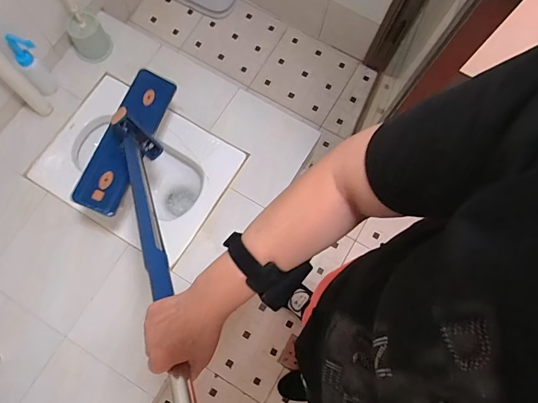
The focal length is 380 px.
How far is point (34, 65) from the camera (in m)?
1.087
